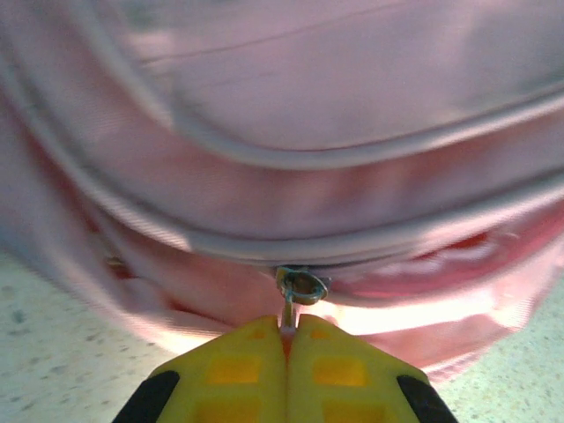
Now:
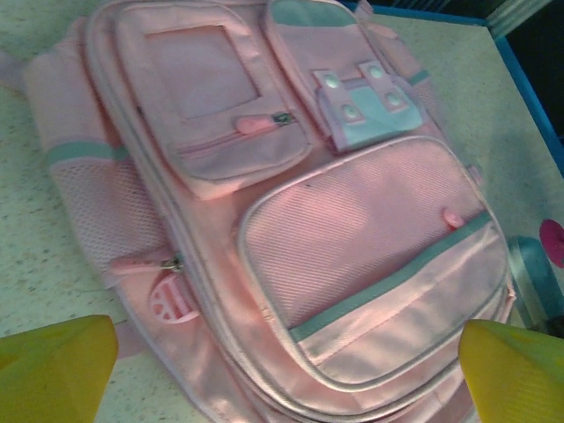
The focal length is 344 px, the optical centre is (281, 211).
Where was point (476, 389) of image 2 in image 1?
on the gripper
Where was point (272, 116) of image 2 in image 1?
out of view
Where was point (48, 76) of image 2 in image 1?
out of view
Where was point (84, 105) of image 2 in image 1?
out of view
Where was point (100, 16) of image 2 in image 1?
out of view
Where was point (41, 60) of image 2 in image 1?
out of view
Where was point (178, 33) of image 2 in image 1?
out of view
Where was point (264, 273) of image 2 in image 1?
out of view
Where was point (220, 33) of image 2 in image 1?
out of view
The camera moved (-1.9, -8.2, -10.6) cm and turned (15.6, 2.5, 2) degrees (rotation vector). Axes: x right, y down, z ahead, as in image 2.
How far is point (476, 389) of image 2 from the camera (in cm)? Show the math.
Same point in image 1: it moves with the camera, so can't triangulate
Depth ≈ 8.6 cm
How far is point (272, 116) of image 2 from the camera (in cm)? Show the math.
Same point in image 1: out of view, so can't triangulate
Depth ≈ 26.7 cm
